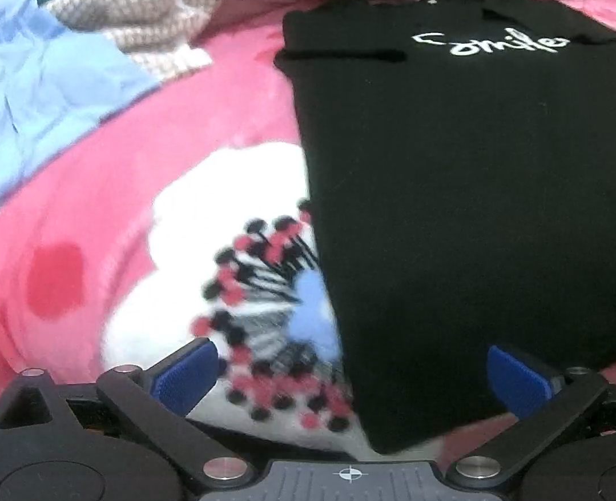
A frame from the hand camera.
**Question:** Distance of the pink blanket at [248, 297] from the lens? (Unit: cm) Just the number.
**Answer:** 18.4

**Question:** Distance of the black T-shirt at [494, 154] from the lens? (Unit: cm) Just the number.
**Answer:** 21.1

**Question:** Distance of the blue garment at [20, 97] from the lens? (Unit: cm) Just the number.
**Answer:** 31.2

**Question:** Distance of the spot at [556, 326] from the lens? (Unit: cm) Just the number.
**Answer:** 15.8

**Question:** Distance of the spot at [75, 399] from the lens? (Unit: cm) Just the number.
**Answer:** 8.1

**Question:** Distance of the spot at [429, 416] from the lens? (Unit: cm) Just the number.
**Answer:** 16.7

